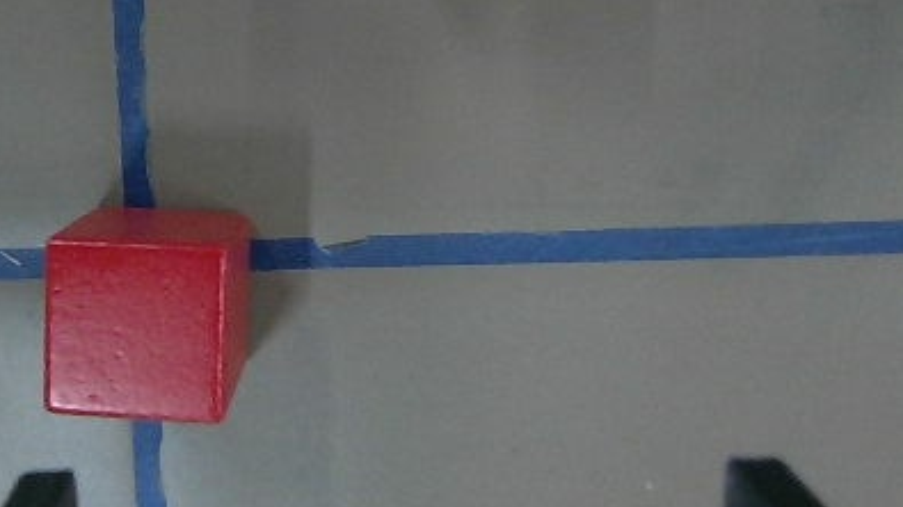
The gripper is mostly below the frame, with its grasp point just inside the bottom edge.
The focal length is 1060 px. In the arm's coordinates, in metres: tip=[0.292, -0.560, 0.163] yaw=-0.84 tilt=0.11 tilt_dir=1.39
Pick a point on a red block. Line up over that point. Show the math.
Red block: pixel (145, 286)
Spot straight below the gripper: (397, 288)
Error right in the picture ~ -0.065 m
Error up in the picture ~ 0.010 m
Picture right, in the arm's axes = (cos(yaw), sin(yaw)) = (cos(-0.84), sin(-0.84)) = (0.667, -0.745)
Picture up, in the arm's axes = (-sin(yaw), cos(yaw)) = (0.745, 0.667)
Move = error right * picture right + error up * picture up = -0.065 * (0.667, -0.745) + 0.010 * (0.745, 0.667) = (-0.036, 0.055) m
Target = tip + move = (0.292, -0.560) + (-0.036, 0.055) = (0.256, -0.505) m
Length of the move = sqrt((-0.036)**2 + 0.055**2) = 0.066 m
Lined up before moving (within 0.02 m)? 0.066 >= 0.02, so no
